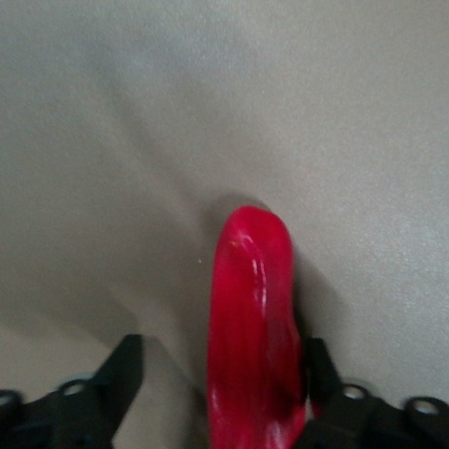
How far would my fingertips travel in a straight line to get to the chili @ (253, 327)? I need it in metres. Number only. 0.053
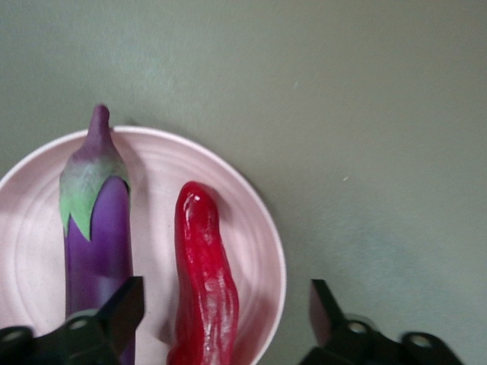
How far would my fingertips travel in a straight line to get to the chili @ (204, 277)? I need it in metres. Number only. 0.020
